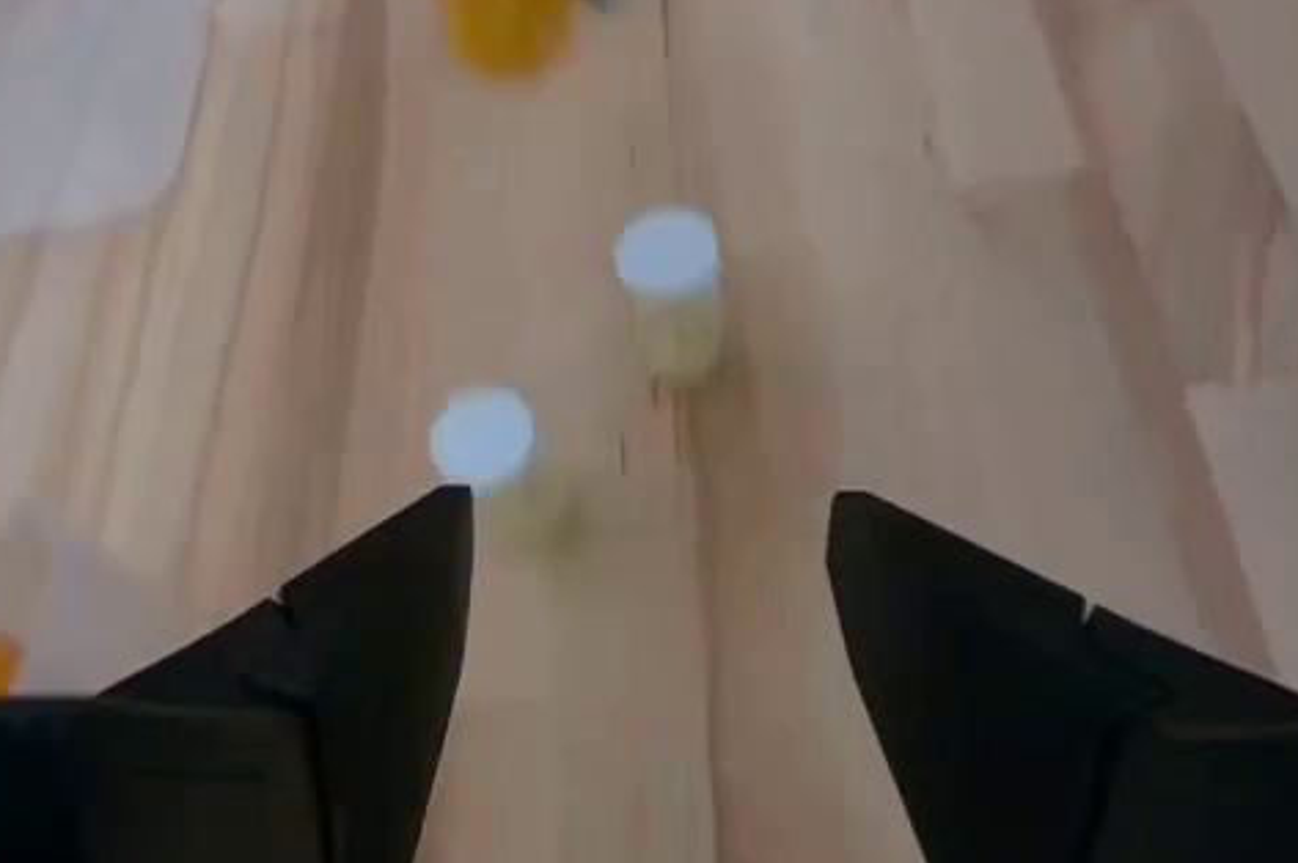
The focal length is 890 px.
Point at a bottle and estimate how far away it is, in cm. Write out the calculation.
Position in the image: (669, 248)
Edges: (629, 299), (720, 294)
Span in the image = √((720 − 629)² + (299 − 294)²) = 91 px
Physical span ≈ 2.4 cm
Distance = focal length × physical span / span in the image = 890 × 2.4 / 91 = 23.5 cm
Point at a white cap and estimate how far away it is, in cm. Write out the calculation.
Position in the image: (485, 430)
Edges: (482, 388), (482, 493)
Span in the image = 493 − 388 = 105 px
Physical span ≈ 2.6 cm
Distance = focal length × physical span / span in the image = 890 × 2.6 / 105 = 22.0 cm
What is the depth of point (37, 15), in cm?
43.6
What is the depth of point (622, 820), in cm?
24.2
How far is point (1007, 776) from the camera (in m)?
0.070
